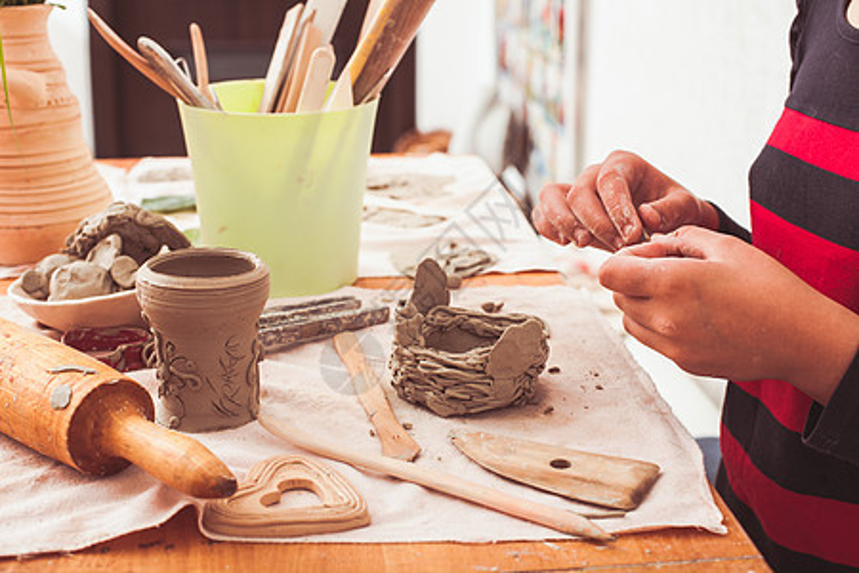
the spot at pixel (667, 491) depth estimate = 73.8 cm.
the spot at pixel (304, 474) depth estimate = 74.2 cm.
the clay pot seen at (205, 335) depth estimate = 77.2 cm.
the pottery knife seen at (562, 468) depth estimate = 75.0 cm.
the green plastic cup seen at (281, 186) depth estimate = 98.0 cm.
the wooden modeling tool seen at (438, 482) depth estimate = 73.7 cm.
